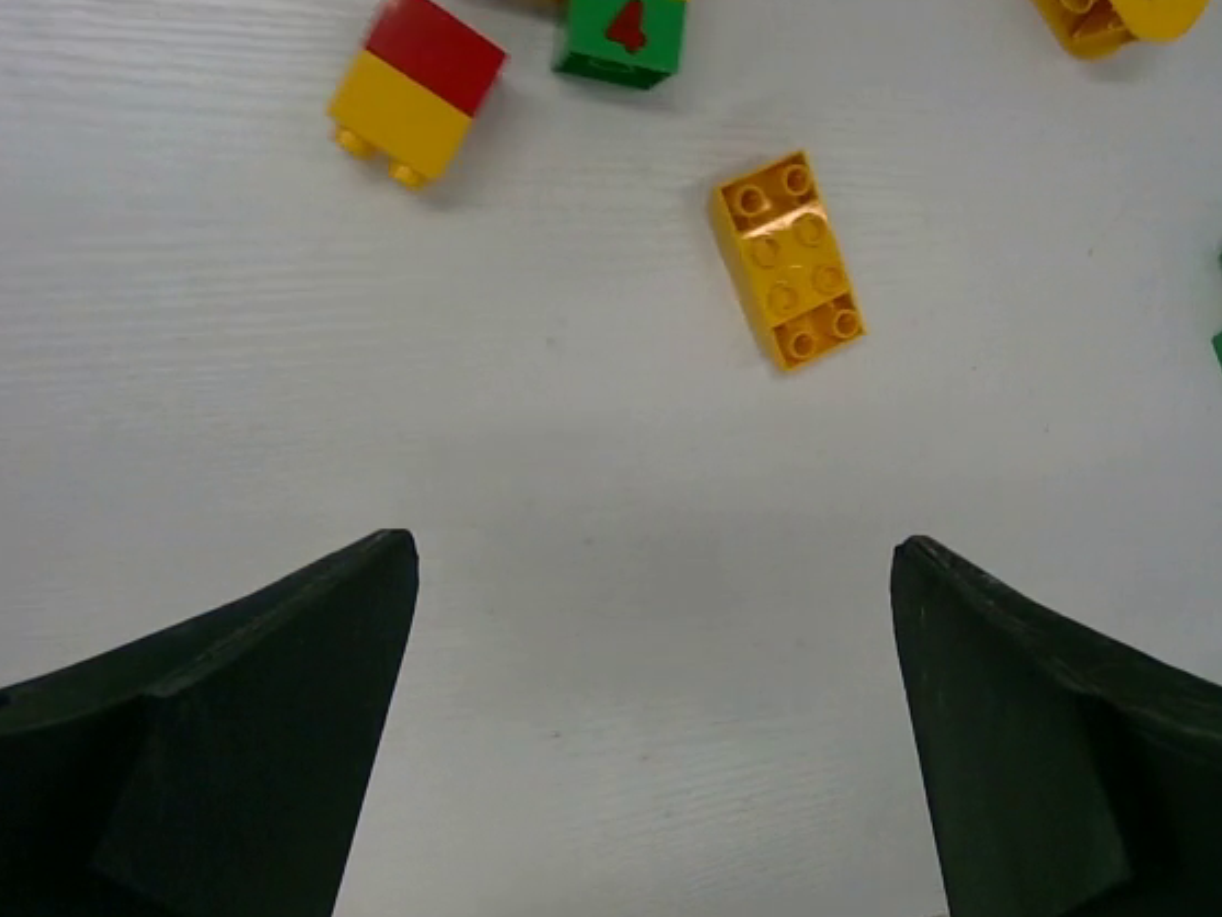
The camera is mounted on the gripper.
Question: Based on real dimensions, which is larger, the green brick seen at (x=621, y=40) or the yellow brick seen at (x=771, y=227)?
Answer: the yellow brick

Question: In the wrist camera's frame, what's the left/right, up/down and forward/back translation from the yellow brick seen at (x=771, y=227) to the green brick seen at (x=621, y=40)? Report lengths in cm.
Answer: left 4.4cm, up 4.1cm, back 3.8cm

